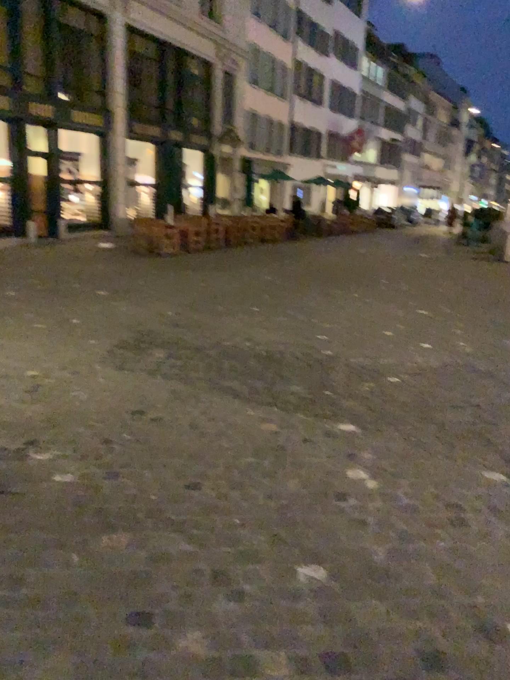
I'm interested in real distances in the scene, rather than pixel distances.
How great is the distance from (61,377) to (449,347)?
123 inches

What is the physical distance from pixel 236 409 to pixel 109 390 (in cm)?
92

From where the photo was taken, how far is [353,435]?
123 inches

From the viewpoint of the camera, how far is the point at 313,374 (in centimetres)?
412

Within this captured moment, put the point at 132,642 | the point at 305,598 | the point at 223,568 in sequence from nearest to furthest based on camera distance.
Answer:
the point at 132,642, the point at 305,598, the point at 223,568

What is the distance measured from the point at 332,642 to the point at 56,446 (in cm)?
181

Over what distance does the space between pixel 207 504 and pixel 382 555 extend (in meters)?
0.75

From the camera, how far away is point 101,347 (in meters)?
4.77

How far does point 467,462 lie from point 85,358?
294cm

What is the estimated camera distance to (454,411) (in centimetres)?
346

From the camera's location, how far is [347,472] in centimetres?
270

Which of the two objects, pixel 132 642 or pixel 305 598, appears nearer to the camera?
pixel 132 642

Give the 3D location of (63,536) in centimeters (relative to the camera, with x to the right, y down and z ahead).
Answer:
(-73, 78, 216)

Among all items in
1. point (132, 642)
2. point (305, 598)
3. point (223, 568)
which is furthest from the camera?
point (223, 568)

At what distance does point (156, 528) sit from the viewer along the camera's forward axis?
223cm

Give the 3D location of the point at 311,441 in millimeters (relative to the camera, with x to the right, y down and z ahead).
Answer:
(307, 585, 3045)

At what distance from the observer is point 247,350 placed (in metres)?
4.69

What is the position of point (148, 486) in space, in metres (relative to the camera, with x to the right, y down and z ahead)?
(-0.48, 0.70, 2.56)

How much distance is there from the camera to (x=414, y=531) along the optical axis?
88.3 inches

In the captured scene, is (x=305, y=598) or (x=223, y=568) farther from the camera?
(x=223, y=568)

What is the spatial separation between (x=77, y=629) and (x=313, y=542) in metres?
0.89

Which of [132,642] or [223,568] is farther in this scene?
[223,568]

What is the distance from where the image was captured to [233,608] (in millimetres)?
1812
